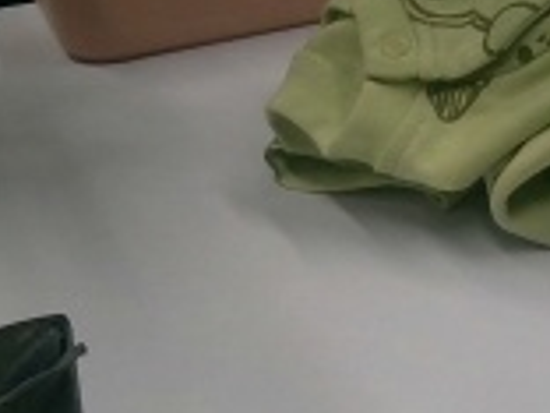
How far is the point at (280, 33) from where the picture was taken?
~46.1 cm

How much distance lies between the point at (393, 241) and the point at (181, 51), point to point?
~22.9 cm

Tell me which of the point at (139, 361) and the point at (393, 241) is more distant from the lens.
the point at (393, 241)

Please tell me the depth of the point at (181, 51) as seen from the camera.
~44.6 cm

